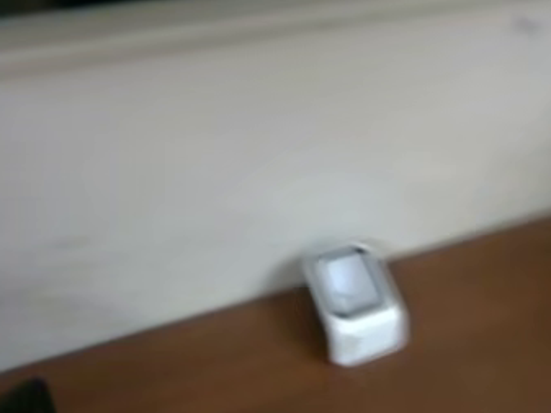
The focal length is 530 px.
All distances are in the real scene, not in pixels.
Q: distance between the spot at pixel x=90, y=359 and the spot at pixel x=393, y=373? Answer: 0.369 m
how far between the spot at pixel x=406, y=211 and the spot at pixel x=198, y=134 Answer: 0.317 m
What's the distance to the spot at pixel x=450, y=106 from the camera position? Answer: 0.615 m
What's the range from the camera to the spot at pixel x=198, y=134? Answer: 0.537 m
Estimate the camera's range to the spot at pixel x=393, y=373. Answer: 0.628 m
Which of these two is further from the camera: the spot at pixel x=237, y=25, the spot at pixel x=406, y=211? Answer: The spot at pixel x=406, y=211
